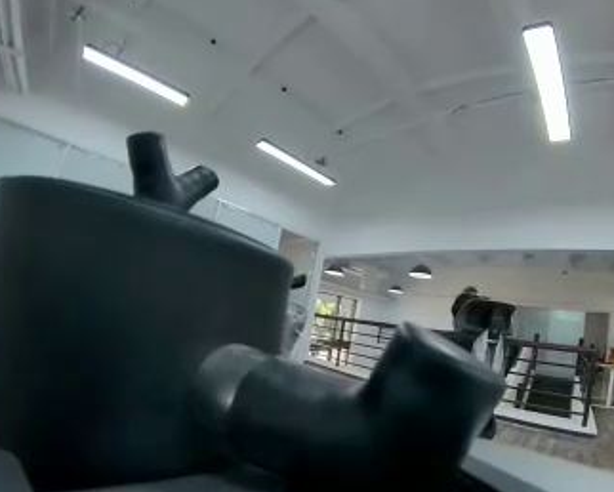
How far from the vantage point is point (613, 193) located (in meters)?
2.125

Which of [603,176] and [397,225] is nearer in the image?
[603,176]

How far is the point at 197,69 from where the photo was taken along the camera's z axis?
3745 millimetres

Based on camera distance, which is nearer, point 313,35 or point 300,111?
point 313,35

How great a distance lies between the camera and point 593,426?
5.425ft

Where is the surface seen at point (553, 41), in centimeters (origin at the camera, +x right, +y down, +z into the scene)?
(135.9, -136.5, 117.4)

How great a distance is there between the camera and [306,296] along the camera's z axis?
5558mm

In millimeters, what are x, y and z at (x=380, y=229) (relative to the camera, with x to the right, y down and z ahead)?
(1229, -297, 4833)

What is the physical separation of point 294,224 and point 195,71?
2915 millimetres

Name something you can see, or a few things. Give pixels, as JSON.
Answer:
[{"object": "black kettle", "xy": [105, 323]}]

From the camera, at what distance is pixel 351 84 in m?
3.469

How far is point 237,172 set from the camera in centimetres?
494.6

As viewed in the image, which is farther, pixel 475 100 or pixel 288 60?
pixel 288 60

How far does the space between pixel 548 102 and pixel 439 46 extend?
137.7 centimetres

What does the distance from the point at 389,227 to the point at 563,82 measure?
3.433 meters

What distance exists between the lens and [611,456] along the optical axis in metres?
1.104

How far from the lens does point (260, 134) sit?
4.873 m

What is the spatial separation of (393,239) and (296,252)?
205.5 cm
